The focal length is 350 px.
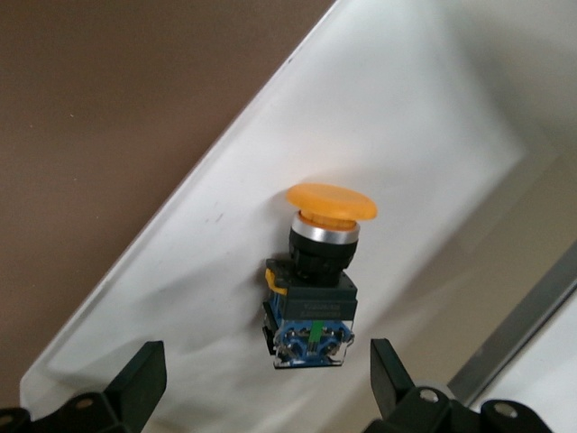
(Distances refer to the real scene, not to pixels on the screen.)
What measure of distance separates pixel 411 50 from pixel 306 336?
0.456 feet

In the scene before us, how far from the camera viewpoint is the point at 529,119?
187 mm

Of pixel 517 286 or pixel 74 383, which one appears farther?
pixel 517 286

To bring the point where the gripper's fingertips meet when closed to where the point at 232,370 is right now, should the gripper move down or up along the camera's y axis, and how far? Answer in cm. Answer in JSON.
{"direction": "down", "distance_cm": 2.2}

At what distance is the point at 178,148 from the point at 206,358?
232 mm

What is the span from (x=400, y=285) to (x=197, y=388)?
4.85 inches

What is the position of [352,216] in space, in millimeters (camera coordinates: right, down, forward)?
(24, 0, 136)

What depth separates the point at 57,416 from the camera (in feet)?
0.324

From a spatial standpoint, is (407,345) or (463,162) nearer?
(463,162)

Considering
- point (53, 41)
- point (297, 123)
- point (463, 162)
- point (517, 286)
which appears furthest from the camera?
point (53, 41)

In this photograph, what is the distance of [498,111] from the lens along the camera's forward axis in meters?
0.180

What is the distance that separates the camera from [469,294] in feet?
0.672

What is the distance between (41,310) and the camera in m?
0.362

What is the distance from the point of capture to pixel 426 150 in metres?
0.176

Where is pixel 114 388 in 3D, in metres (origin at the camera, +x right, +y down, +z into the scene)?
(-0.058, 0.056, 0.114)

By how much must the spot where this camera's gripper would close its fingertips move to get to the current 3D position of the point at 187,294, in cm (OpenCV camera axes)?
(-3.8, -2.3, 0.3)

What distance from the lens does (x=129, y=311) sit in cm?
16.2

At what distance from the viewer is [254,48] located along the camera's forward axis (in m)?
0.340

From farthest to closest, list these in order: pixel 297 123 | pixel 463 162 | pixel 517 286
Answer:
pixel 517 286 → pixel 463 162 → pixel 297 123

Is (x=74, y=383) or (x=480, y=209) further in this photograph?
(x=480, y=209)

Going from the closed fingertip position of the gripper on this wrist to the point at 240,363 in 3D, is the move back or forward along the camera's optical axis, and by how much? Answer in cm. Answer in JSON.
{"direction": "forward", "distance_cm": 2.1}

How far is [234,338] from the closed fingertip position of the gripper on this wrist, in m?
0.024

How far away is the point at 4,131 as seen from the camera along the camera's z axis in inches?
12.24

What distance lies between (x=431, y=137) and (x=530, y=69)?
0.177 feet

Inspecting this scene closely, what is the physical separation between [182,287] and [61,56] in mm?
271

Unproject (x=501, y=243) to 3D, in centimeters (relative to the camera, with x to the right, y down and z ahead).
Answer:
(12.2, 1.5, 20.0)

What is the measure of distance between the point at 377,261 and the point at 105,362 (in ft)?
0.476
